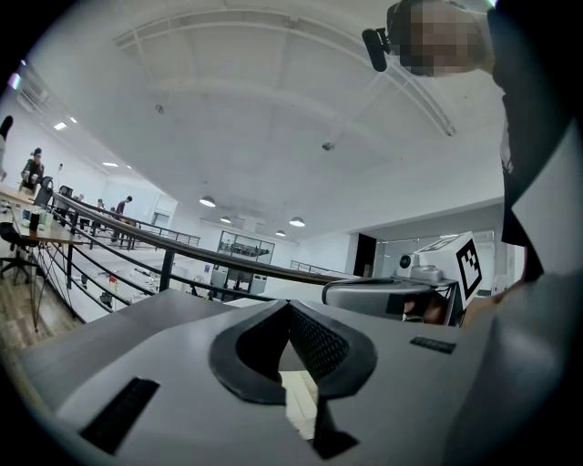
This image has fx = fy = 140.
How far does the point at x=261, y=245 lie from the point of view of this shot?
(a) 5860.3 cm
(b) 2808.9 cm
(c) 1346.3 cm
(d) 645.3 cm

d

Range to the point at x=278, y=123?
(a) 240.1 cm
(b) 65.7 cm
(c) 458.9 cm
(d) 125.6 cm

a

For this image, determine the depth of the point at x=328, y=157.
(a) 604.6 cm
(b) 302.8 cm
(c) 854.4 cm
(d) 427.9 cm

b

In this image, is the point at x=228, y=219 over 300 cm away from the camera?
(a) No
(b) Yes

b

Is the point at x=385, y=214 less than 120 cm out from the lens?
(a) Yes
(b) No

b

